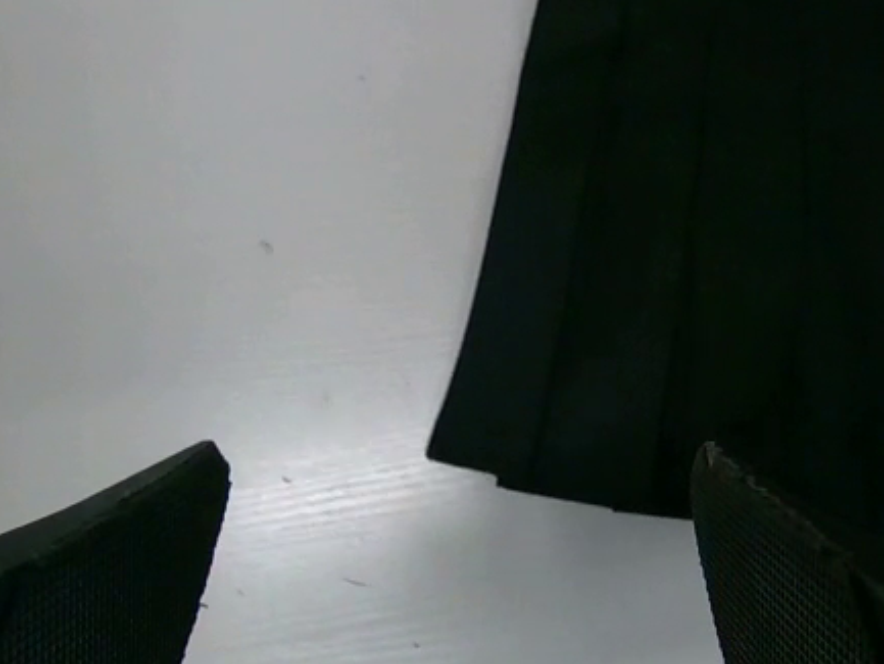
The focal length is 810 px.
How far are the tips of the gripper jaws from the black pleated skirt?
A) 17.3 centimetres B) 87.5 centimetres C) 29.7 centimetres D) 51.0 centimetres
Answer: C) 29.7 centimetres
